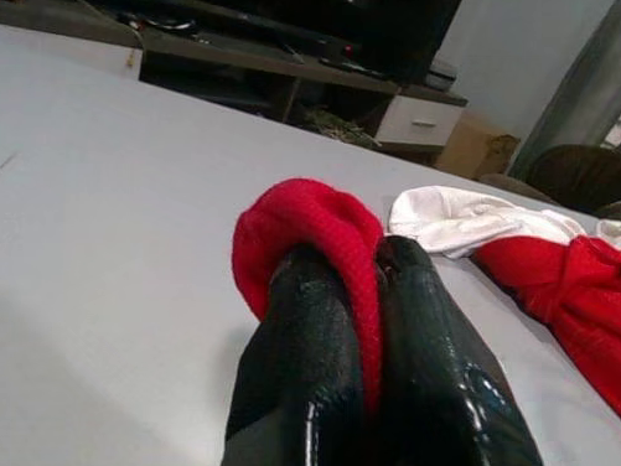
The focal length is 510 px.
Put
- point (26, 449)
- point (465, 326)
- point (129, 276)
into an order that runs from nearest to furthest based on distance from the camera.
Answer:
point (465, 326) < point (26, 449) < point (129, 276)

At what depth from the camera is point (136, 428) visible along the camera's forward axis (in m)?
0.21

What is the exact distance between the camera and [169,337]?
0.871ft

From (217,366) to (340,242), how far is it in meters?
0.21

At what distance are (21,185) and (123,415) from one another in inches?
7.91

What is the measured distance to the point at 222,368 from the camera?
26.0 centimetres

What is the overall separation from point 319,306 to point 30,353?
0.21 metres

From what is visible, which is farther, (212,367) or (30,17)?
(30,17)

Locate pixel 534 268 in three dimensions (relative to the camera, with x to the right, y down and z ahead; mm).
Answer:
(194, 31, 434)

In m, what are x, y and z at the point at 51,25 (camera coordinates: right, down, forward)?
(-0.541, -0.433, 1.023)

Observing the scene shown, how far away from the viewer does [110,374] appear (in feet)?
0.77

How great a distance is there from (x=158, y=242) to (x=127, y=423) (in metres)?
0.14

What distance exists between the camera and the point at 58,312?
25.3cm

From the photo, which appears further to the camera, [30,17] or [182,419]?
[30,17]

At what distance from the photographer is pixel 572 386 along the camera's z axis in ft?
1.20

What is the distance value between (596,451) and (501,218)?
9.44 inches

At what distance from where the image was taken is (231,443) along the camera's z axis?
62mm

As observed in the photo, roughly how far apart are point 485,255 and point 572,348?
110 mm

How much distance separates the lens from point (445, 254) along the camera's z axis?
1.581 ft

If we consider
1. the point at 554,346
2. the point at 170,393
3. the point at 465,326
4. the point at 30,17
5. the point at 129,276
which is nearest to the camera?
the point at 465,326

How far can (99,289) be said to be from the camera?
0.913 ft

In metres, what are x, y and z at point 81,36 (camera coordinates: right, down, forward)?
(-0.498, -0.426, 1.066)

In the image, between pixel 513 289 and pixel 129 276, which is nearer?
pixel 129 276
